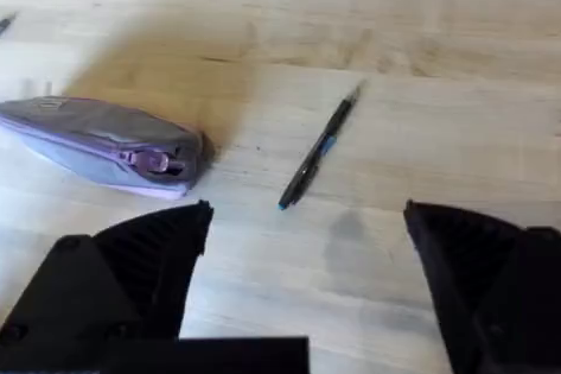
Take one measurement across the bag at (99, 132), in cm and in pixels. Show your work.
Physical span ≈ 8.3 cm
Opposite edges: (88, 179), (107, 102)
Span in pixels = √((107 - 88)² + (179 - 102)²) = 79 px
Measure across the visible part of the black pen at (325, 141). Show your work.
Physical span ≈ 15.2 cm
Opposite edges: (283, 209), (361, 85)
Span in pixels = √((361 - 283)² + (209 - 85)²) = 146 px
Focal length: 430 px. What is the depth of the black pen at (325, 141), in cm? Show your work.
Distance = focal length · physical span / span in pixels = 430 · 15.2 / 146 = 44.8 cm
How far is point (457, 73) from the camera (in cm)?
43.2
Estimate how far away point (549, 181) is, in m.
0.402
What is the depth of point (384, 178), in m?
0.435
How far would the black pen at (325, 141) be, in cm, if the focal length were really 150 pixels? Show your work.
Distance = focal length · physical span / span in pixels = 150 · 15.2 / 146 = 15.6 cm
